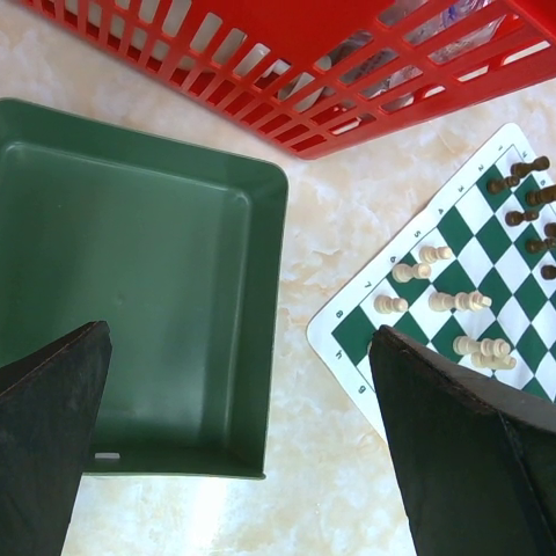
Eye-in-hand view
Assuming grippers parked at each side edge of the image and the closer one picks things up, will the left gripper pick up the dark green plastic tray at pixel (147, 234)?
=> Yes.
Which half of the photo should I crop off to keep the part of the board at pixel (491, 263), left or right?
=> Left.
